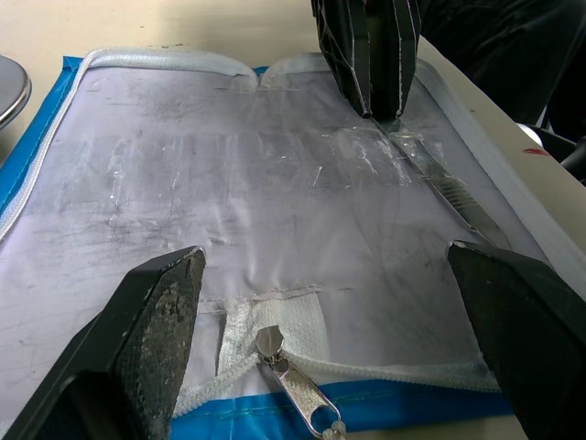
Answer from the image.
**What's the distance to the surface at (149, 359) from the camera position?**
approximately 2.4 inches

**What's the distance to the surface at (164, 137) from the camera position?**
approximately 5.5 inches

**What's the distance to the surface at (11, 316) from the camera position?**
approximately 3.5 inches

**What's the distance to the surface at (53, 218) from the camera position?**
approximately 4.3 inches

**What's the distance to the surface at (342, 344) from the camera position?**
approximately 3.4 inches

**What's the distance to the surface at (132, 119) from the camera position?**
approximately 5.8 inches

